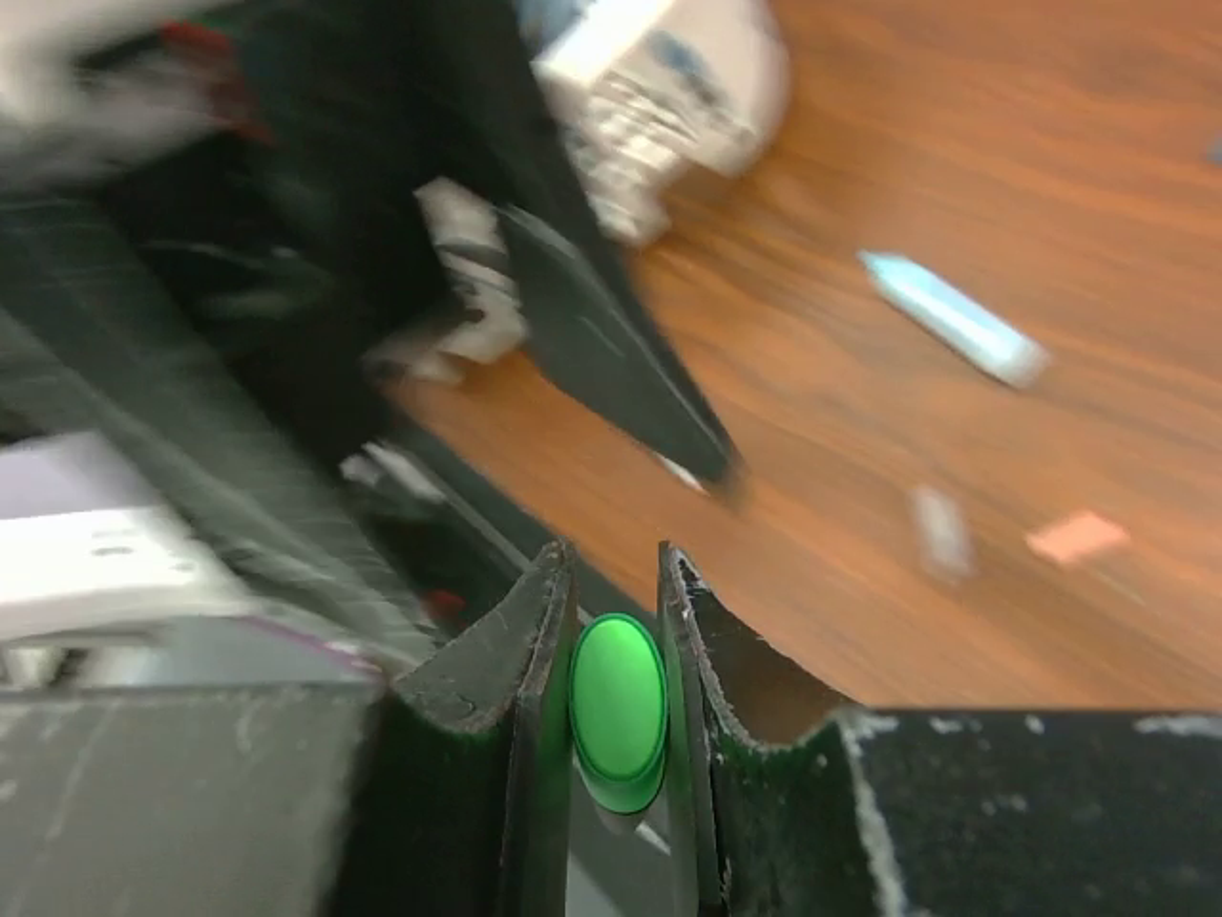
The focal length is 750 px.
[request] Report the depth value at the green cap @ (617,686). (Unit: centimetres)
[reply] about 11.4 cm
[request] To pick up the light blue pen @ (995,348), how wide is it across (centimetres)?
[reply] about 2.3 cm
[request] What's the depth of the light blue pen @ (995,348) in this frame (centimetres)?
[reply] about 36.0 cm
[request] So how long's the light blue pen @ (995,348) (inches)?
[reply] about 4.5 in
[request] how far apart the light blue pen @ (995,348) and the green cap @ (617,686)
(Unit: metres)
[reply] about 0.319 m
